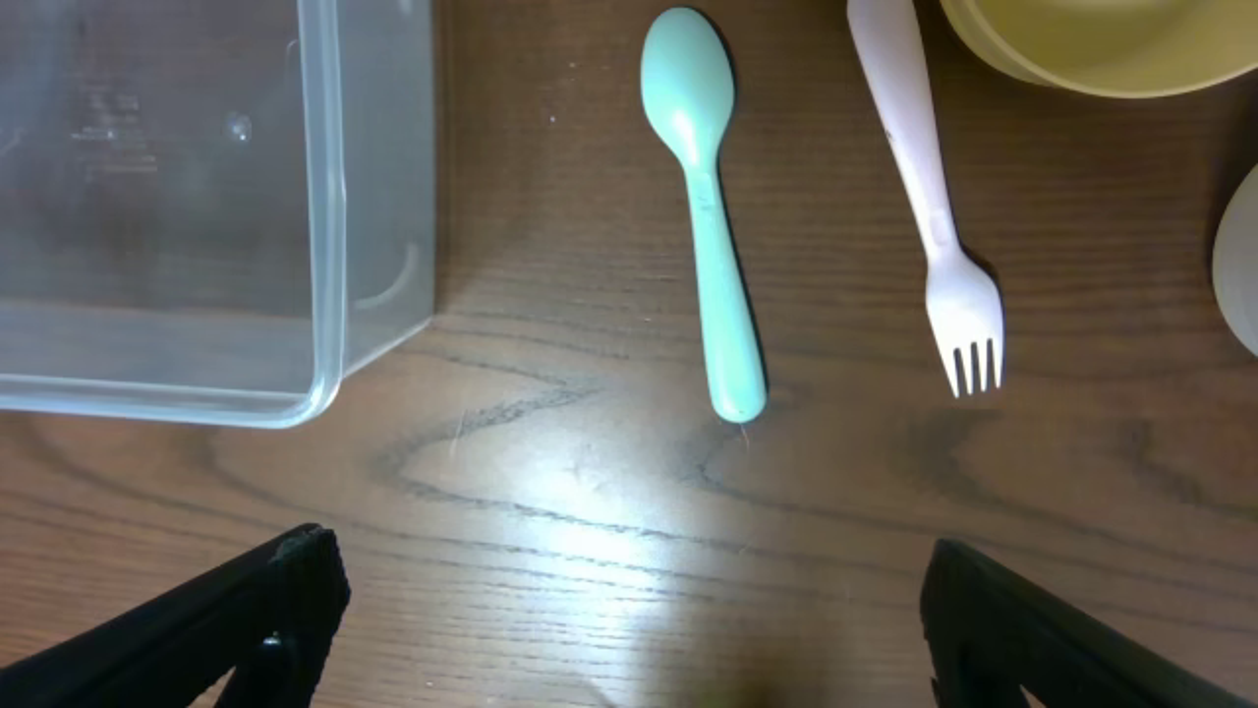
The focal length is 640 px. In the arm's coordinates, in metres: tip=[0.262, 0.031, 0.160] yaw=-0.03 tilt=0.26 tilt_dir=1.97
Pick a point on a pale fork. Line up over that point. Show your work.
Pale fork: at (964, 295)
Where the gripper would land: (671, 357)
Error right in the image ≈ 0.108 m
Error up in the image ≈ 0.029 m
Image right, in the arm's axes = (cos(yaw), sin(yaw)) = (cos(-0.03), sin(-0.03)) = (1.000, -0.030)
Image up, in the arm's axes = (-sin(yaw), cos(yaw)) = (0.030, 1.000)
Move = error right · image right + error up · image up = 0.108 · (1.000, -0.030) + 0.029 · (0.030, 1.000) = (0.109, 0.026) m
Goal = tip + move = (0.262, 0.031) + (0.109, 0.026) = (0.371, 0.057) m
Length of the move = √(0.109² + 0.026²) = 0.112 m
Lined up before moving (within 0.02 m)? 0.112 ≥ 0.02, so no
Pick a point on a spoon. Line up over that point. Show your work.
Spoon: at (688, 75)
Where the gripper would land: (671, 357)
Error right in the image ≈ 0.004 m
Error up in the image ≈ 0.107 m
Image right, in the arm's axes = (cos(yaw), sin(yaw)) = (cos(-0.03), sin(-0.03)) = (1.000, -0.030)
Image up, in the arm's axes = (-sin(yaw), cos(yaw)) = (0.030, 1.000)
Move = error right · image right + error up · image up = 0.004 · (1.000, -0.030) + 0.107 · (0.030, 1.000) = (0.007, 0.107) m
Goal = tip + move = (0.262, 0.031) + (0.007, 0.107) = (0.269, 0.138) m
Length of the move = √(0.007² + 0.107²) = 0.107 m
Lined up before moving (within 0.02 m)? 0.107 ≥ 0.02, so no
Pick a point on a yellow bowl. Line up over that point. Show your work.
Yellow bowl: at (1103, 48)
Where the gripper would land: (671, 357)
Error right in the image ≈ 0.147 m
Error up in the image ≈ 0.115 m
Image right, in the arm's axes = (cos(yaw), sin(yaw)) = (cos(-0.03), sin(-0.03)) = (1.000, -0.030)
Image up, in the arm's axes = (-sin(yaw), cos(yaw)) = (0.030, 1.000)
Move = error right · image right + error up · image up = 0.147 · (1.000, -0.030) + 0.115 · (0.030, 1.000) = (0.150, 0.111) m
Goal = tip + move = (0.262, 0.031) + (0.150, 0.111) = (0.412, 0.142) m
Length of the move = √(0.150² + 0.111²) = 0.187 m
Lined up before moving (within 0.02 m)? 0.187 ≥ 0.02, so no
